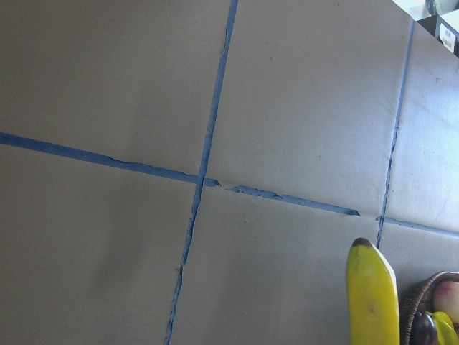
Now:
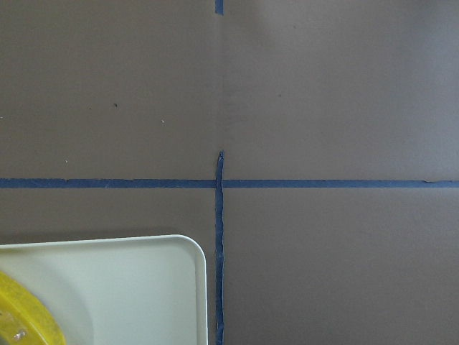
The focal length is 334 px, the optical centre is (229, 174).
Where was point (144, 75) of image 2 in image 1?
out of view
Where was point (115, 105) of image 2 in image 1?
out of view
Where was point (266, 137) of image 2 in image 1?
out of view
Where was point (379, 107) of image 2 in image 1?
[59, 40]
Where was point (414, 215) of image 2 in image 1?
[82, 199]
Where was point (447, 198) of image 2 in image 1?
[141, 187]
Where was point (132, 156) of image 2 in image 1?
out of view
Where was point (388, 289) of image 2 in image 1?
[8, 294]
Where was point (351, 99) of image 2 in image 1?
[12, 13]
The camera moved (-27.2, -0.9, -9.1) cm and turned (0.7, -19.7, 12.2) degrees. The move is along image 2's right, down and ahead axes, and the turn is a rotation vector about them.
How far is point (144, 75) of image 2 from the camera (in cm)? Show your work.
Same point in image 1: out of view, so can't triangulate
Depth by eye ~ 38.3 cm
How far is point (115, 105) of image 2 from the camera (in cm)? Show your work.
Same point in image 1: out of view, so can't triangulate
Depth by eye ~ 37.4 cm
